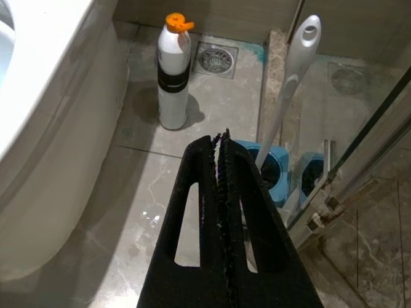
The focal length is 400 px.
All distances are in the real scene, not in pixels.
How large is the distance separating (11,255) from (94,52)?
1.172 feet

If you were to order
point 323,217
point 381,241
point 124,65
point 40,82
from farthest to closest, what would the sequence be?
point 124,65, point 381,241, point 323,217, point 40,82

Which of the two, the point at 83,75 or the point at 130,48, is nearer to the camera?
the point at 83,75

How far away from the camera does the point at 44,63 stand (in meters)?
0.41

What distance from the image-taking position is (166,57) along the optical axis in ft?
2.25

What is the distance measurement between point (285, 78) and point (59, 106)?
26.0 cm

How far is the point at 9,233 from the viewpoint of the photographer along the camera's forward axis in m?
0.57

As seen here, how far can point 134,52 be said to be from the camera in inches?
38.05

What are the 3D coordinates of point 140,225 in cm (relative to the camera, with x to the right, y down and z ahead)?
(-12.4, 13.6, 74.9)

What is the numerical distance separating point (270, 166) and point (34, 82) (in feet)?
1.24

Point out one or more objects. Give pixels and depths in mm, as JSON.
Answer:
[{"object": "brush", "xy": [291, 76], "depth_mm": 446}]

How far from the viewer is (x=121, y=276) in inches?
27.40

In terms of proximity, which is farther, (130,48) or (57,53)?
(130,48)

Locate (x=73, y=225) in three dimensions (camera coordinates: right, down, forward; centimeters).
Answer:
(-24.7, 13.3, 71.9)

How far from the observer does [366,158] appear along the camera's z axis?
36.7 centimetres

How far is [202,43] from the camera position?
3.292ft

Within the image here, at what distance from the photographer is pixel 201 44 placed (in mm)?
1000

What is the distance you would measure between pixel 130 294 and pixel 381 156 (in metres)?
0.50
